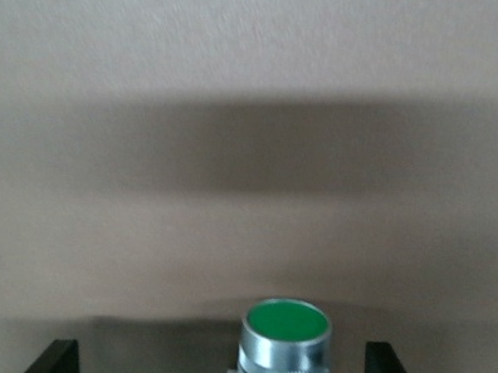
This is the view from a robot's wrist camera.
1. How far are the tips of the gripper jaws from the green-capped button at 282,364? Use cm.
about 3.6 centimeters
